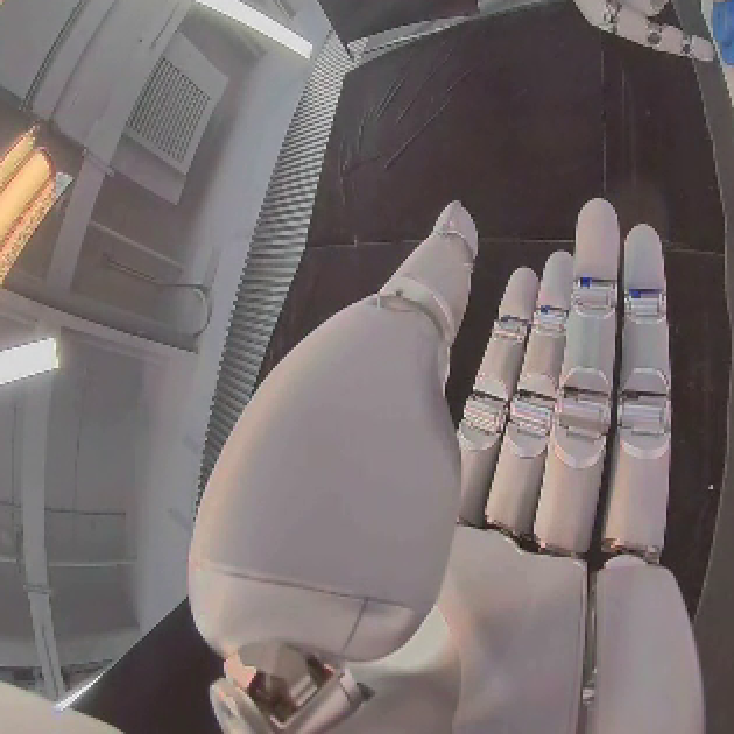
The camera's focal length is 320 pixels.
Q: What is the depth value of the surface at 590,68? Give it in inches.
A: 23.5
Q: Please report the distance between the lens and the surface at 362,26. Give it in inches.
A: 43.0
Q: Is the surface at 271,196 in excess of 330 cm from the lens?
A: no
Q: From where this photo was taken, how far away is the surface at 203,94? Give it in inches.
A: 66.0
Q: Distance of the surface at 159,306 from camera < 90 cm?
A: no
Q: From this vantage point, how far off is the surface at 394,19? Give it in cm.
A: 102.8
